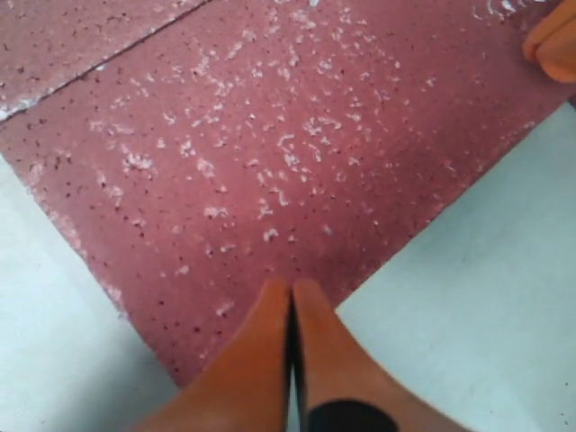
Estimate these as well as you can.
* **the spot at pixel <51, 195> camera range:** 14.5 cm
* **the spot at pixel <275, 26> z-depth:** 17.4 cm
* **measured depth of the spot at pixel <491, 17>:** 19.2 cm
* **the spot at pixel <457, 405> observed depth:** 20.1 cm
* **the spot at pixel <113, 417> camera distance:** 18.0 cm
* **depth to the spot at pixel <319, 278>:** 15.1 cm
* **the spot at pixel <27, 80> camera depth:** 15.4 cm
